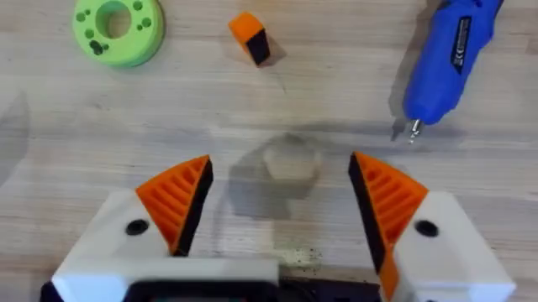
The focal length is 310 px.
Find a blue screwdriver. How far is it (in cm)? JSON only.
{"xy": [445, 58], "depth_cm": 27.2}
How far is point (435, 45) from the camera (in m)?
0.28
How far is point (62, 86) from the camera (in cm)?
33.5
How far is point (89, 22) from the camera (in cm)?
31.1
